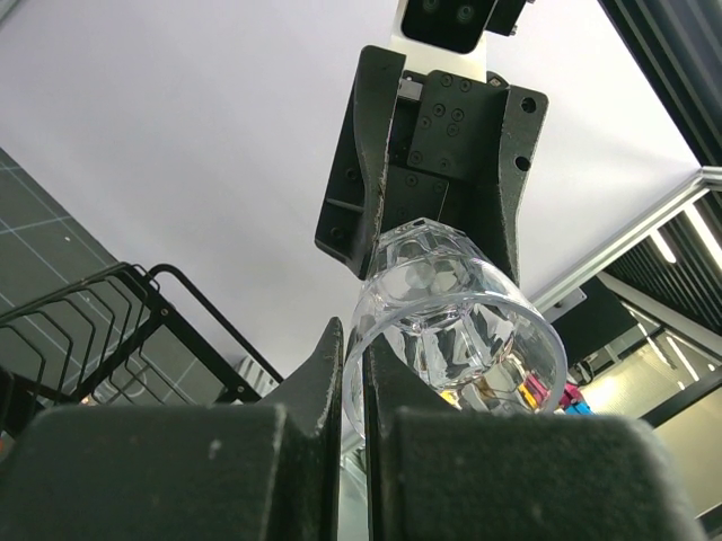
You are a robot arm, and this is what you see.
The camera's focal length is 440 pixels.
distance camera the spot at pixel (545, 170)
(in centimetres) 83.3 cm
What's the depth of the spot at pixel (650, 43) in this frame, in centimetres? 245.3 cm
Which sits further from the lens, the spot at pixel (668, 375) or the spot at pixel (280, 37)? the spot at pixel (668, 375)
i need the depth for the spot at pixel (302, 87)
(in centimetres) 78.0 cm
